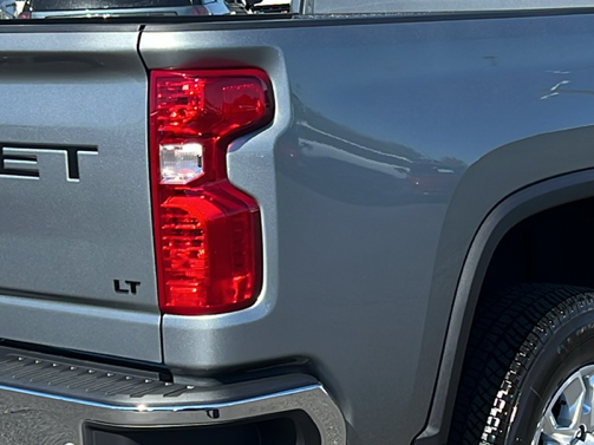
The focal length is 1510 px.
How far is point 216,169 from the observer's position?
2.79 m

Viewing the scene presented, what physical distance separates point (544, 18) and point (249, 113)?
0.93 meters

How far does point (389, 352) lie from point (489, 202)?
0.42 meters

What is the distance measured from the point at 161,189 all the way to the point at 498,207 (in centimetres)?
82

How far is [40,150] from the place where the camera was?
2960mm

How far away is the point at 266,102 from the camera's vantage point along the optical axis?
9.22 ft

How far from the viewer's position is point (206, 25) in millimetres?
2883

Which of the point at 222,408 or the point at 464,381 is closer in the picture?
the point at 222,408

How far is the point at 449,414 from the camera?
10.5 feet

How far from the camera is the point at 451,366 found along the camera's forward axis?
125 inches

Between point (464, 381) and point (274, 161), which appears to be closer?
point (274, 161)

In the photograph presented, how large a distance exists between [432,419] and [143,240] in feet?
2.52

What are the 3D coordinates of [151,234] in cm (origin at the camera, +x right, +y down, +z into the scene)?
(-27, 2, 282)

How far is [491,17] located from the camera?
331 cm

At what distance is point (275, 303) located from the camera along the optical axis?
111 inches

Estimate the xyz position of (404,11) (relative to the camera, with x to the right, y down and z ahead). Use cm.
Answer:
(37, -72, 510)

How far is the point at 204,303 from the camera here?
9.16 ft

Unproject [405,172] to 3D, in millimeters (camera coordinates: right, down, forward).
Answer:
(218, -99, 3017)

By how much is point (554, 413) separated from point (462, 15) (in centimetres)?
96

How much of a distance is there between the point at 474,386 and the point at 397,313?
364 millimetres
